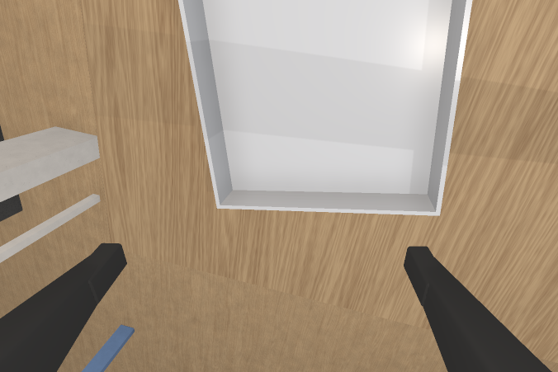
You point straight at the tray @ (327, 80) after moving 1.8 in to the right and 0.8 in up.
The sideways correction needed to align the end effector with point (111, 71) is 8.9 in to the left.
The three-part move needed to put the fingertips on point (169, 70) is 5.7 in to the left, 1.1 in up and 12.4 in forward.
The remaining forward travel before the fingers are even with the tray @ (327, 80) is 10.9 in.
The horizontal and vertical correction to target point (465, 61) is 7.4 in to the right and 1.7 in up.
